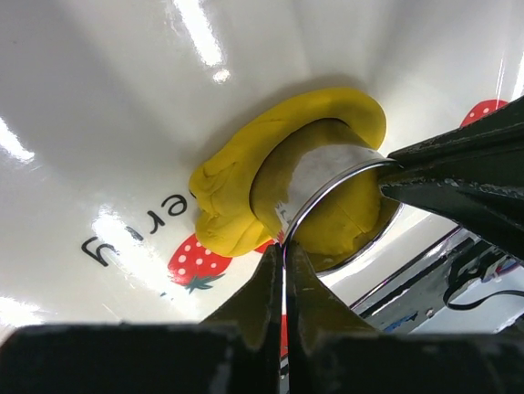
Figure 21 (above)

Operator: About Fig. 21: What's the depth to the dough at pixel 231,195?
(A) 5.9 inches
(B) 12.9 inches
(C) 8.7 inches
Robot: (A) 5.9 inches
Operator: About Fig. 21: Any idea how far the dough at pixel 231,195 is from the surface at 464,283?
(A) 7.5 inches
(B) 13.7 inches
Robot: (B) 13.7 inches
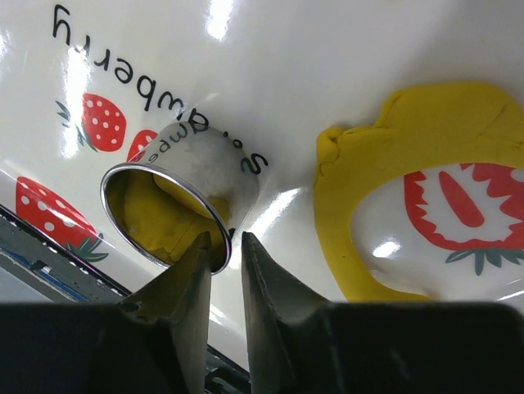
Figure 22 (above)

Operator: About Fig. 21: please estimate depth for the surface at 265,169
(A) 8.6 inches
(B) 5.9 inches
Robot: (B) 5.9 inches
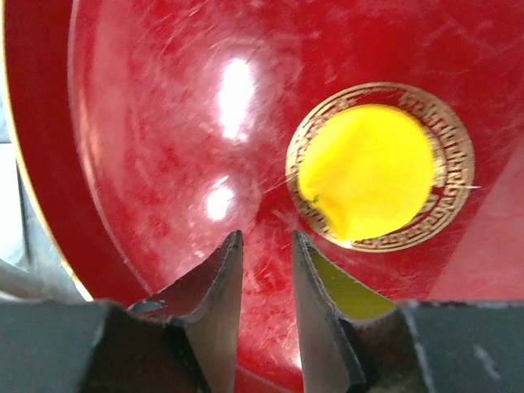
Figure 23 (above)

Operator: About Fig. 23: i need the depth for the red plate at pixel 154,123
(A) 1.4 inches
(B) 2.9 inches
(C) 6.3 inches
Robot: (C) 6.3 inches
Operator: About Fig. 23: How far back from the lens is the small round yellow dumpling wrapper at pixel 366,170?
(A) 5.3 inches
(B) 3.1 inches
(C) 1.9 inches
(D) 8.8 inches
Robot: (A) 5.3 inches
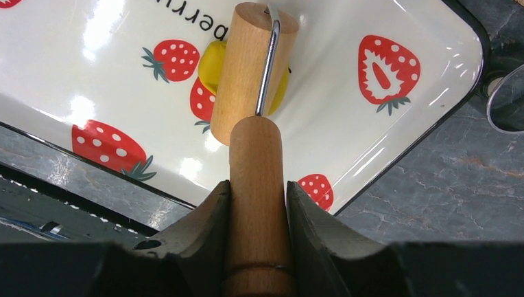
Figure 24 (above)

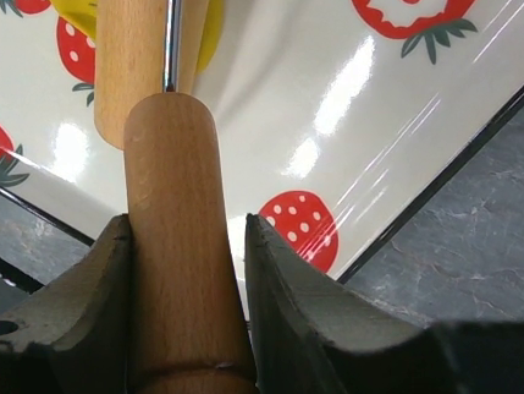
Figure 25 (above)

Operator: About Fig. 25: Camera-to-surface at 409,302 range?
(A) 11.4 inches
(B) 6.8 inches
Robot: (A) 11.4 inches
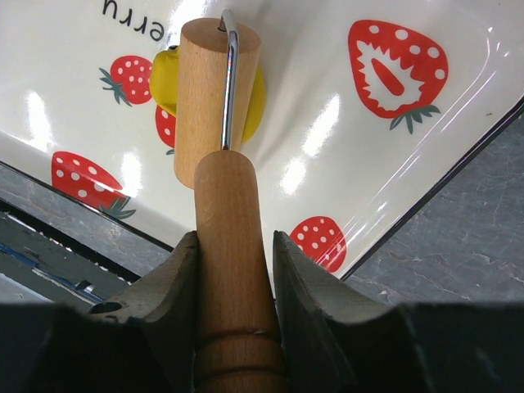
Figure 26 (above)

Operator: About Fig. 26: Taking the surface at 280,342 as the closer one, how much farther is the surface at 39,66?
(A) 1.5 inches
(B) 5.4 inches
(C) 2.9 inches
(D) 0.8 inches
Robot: (B) 5.4 inches
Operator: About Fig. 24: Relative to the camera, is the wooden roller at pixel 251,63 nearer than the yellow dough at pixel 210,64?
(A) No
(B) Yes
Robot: (B) Yes
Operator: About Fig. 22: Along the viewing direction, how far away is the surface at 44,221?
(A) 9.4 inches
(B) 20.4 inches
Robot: (A) 9.4 inches
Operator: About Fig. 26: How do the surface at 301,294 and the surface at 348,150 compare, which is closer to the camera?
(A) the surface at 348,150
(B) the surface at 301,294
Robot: (B) the surface at 301,294
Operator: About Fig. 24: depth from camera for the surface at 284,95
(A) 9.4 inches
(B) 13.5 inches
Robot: (A) 9.4 inches
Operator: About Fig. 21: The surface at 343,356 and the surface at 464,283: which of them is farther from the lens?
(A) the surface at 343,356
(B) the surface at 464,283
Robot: (B) the surface at 464,283
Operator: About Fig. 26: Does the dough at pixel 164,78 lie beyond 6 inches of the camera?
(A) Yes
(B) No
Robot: (A) Yes
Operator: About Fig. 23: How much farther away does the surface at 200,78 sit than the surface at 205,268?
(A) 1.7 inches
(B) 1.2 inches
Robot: (A) 1.7 inches
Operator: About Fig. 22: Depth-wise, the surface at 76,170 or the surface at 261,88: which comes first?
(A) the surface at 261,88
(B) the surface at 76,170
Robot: (A) the surface at 261,88
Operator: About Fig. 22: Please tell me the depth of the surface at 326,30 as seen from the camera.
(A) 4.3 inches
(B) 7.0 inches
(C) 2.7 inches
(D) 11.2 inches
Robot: (A) 4.3 inches
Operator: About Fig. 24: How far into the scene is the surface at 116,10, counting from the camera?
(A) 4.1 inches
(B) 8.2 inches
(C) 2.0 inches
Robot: (B) 8.2 inches
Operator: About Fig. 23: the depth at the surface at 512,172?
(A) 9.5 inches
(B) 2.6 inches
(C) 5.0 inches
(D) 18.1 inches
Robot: (C) 5.0 inches
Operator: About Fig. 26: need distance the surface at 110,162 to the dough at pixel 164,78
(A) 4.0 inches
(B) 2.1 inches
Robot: (A) 4.0 inches
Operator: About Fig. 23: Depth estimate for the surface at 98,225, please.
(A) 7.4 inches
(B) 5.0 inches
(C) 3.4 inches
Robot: (A) 7.4 inches
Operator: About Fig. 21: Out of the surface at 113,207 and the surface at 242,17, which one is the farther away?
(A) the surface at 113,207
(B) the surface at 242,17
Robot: (A) the surface at 113,207
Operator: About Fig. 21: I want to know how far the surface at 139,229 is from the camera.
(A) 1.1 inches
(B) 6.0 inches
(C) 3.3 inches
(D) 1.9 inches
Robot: (B) 6.0 inches
